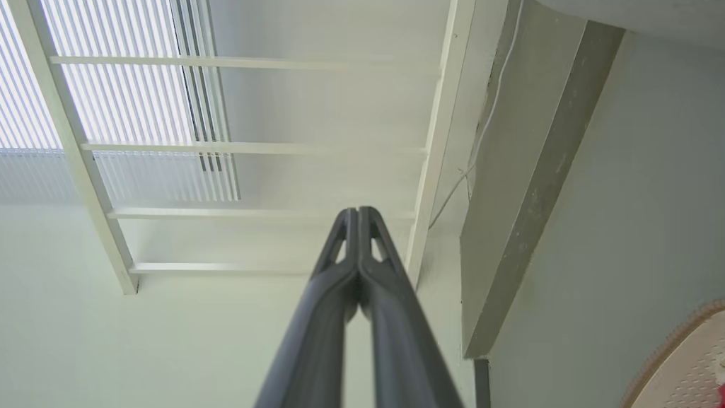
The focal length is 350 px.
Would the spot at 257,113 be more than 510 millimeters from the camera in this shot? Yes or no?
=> Yes.
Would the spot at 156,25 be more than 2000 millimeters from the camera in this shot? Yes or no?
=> No.
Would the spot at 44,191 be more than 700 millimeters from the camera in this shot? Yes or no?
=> Yes.
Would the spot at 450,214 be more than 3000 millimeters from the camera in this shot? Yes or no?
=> No.
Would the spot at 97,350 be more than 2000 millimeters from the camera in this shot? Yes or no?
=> No.
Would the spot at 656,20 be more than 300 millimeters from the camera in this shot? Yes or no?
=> No.
